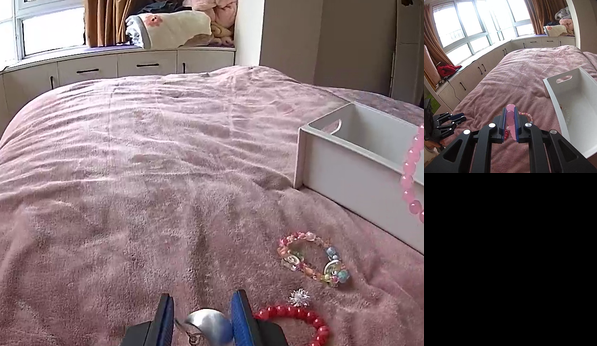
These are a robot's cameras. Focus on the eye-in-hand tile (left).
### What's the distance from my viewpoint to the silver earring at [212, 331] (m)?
Somewhere near 0.105m.

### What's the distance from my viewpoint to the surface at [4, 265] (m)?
Somewhere near 0.232m.

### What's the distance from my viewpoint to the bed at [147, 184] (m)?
Somewhere near 0.382m.

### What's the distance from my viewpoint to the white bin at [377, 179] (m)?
Somewhere near 0.328m.

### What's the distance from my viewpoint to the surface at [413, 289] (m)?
Somewhere near 0.260m.

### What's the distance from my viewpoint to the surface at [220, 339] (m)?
Somewhere near 0.104m.

